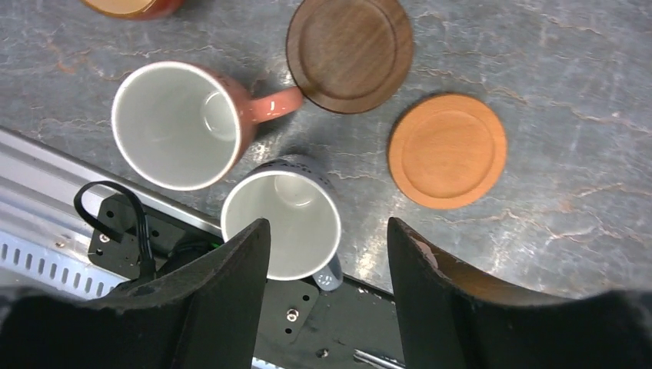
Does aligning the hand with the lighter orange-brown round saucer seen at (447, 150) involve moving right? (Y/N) Y
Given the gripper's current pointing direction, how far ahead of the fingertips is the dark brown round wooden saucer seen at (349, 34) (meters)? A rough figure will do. 0.15
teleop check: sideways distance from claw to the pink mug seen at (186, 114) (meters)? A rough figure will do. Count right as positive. -0.10
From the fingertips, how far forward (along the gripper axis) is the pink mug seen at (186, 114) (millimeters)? 105
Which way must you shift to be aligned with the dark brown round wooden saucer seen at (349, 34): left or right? right
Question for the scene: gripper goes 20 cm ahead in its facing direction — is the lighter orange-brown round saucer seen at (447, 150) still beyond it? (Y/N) N
